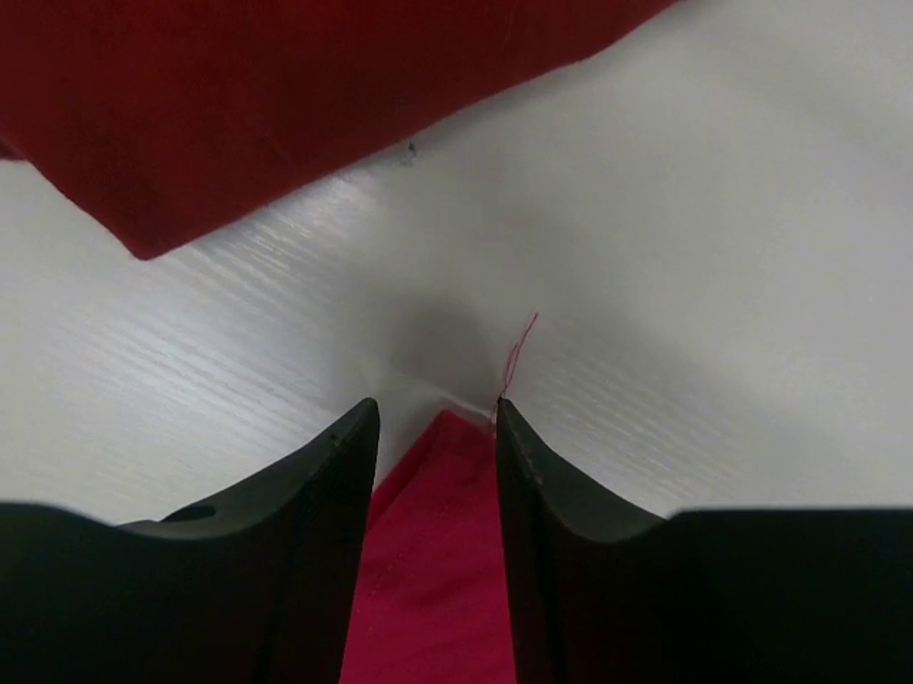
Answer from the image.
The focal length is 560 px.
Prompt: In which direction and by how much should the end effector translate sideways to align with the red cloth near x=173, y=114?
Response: Something like 4.1 centimeters left.

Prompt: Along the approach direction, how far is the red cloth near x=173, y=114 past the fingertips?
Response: 0.6 centimeters forward.

